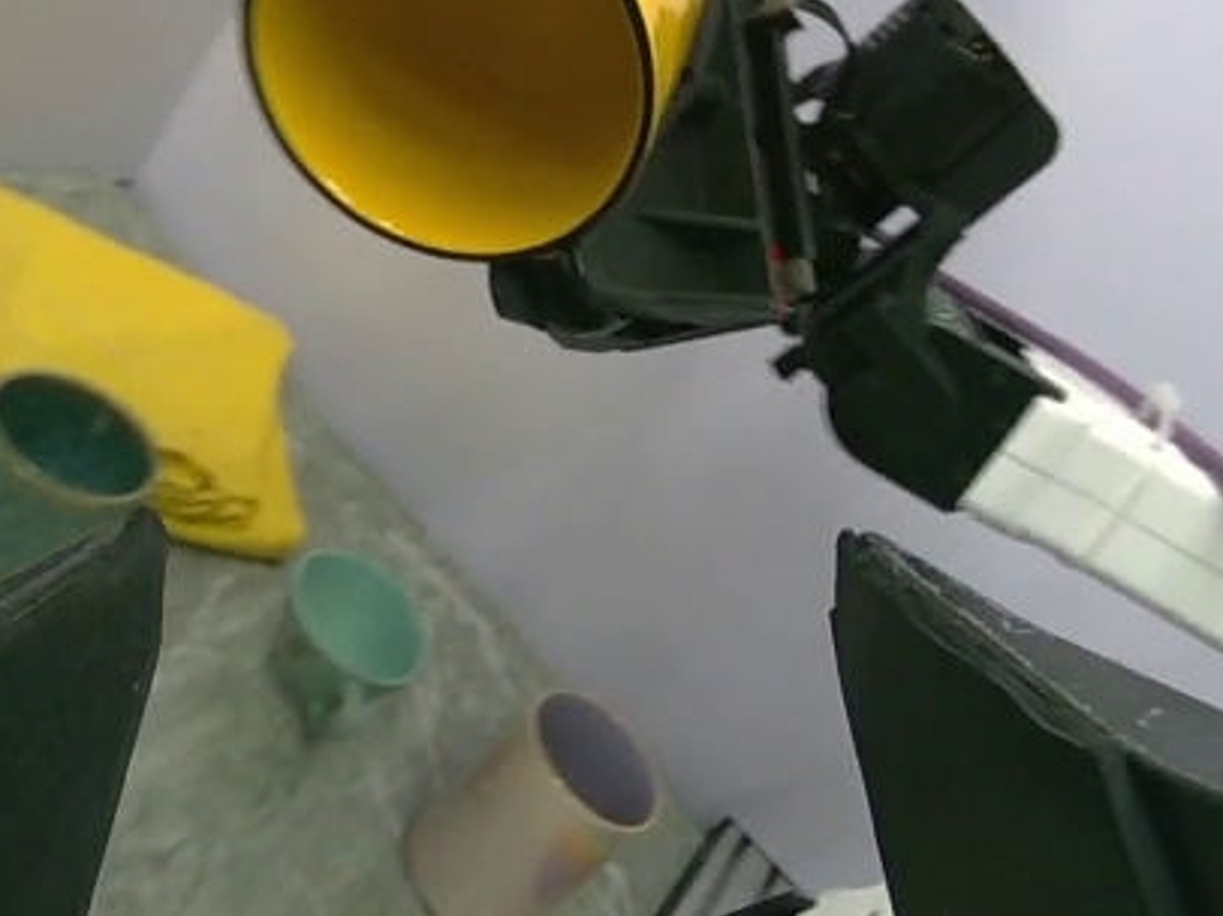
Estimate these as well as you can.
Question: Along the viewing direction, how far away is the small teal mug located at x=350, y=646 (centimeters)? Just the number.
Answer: 67.1

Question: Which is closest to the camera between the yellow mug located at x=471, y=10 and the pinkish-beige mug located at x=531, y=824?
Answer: yellow mug

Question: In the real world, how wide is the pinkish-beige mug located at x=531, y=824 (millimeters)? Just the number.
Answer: 76

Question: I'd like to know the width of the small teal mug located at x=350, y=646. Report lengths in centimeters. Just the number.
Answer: 8.9

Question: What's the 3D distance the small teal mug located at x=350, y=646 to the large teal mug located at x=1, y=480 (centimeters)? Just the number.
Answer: 21.8

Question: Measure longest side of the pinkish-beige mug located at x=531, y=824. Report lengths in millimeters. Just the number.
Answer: 139

